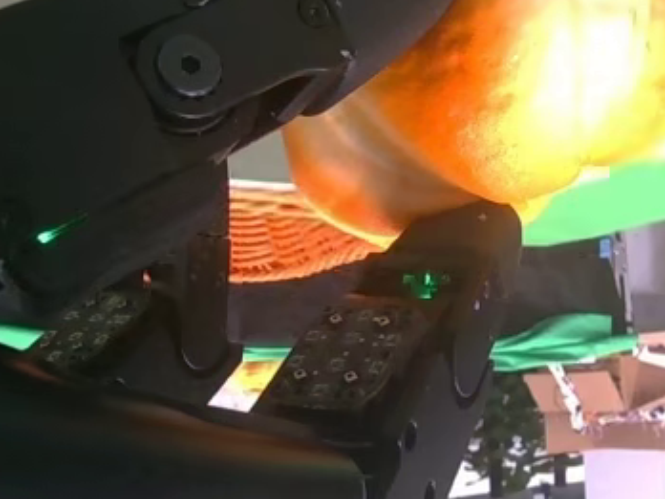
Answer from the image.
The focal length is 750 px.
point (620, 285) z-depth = 120.1 cm
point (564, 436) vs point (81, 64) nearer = Point (81, 64)
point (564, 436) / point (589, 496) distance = 32.8 cm
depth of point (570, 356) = 115.3 cm
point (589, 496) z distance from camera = 239.7 cm
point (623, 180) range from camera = 54.7 cm
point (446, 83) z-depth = 10.7 cm
